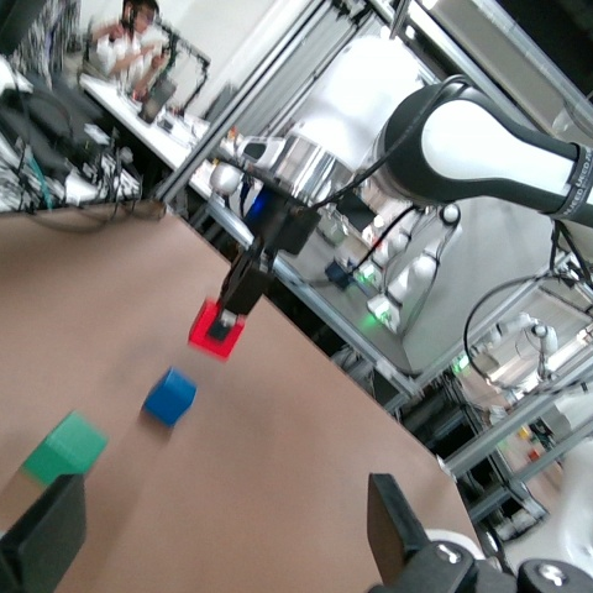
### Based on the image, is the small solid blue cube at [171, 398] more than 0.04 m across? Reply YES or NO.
YES

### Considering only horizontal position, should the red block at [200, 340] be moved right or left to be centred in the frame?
Right

